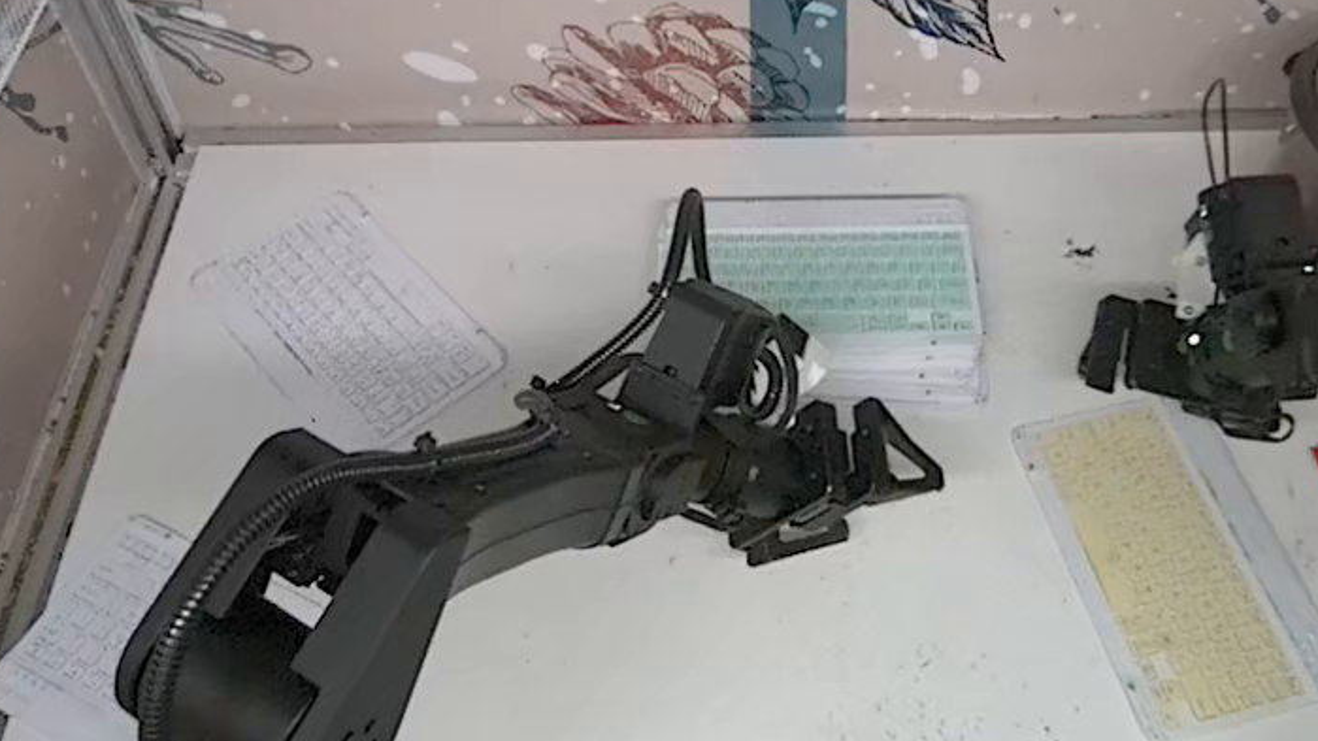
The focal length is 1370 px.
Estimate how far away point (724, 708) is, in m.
0.901
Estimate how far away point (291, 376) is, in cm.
107.0
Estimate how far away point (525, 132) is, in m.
1.273
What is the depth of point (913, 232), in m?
1.119
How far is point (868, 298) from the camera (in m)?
1.079
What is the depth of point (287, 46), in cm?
121.6
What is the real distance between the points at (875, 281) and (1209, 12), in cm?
40.0
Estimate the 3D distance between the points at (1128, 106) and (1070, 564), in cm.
48.5
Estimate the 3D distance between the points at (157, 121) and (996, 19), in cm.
75.8
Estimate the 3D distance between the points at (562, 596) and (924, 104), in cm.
56.5
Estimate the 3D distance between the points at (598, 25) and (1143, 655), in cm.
67.3
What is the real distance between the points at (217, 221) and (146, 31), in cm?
18.0
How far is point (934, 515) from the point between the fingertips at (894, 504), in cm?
9.1
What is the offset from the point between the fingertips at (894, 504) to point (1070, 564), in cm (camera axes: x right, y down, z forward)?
13.0, 5.4, 5.9
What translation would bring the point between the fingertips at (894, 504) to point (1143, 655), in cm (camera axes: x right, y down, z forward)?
16.6, 10.1, 0.5
